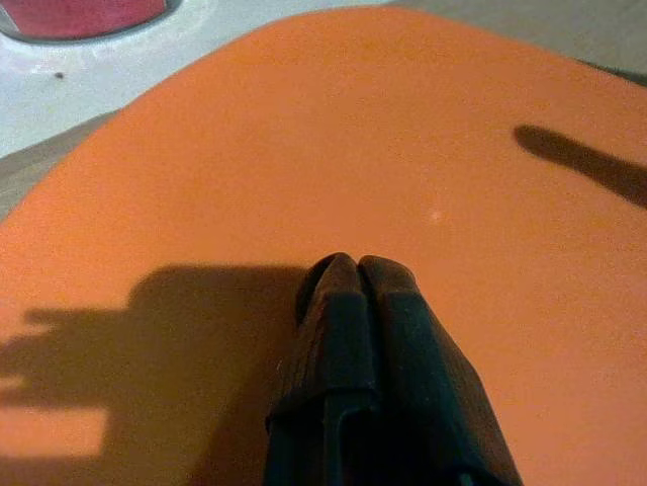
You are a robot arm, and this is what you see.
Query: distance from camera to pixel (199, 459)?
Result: Approximately 82mm.
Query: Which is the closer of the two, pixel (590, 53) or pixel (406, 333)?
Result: Pixel (406, 333).
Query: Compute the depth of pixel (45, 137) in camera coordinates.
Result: Approximately 179mm.
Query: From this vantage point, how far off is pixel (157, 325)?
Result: Approximately 98mm.
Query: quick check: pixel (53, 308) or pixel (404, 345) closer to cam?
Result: Pixel (404, 345).
